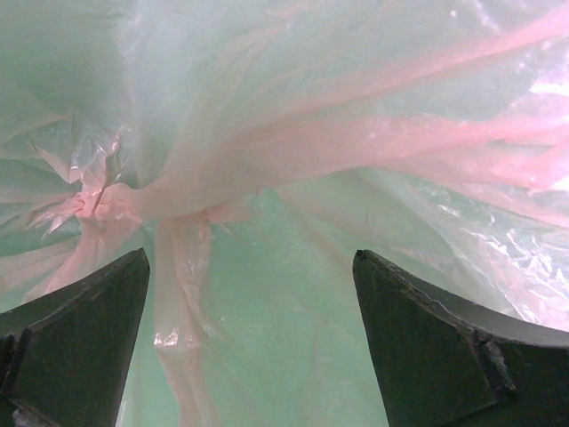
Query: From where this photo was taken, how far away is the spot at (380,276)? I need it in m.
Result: I'd estimate 0.120 m.
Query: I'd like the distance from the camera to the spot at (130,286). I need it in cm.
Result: The camera is 12.2 cm from the spot at (130,286).
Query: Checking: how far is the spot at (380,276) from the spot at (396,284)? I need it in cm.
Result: Roughly 1.2 cm.
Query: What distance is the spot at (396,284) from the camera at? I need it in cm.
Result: Approximately 10.8 cm.
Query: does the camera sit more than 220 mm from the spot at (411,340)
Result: nope
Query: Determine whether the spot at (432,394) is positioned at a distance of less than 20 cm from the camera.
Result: yep
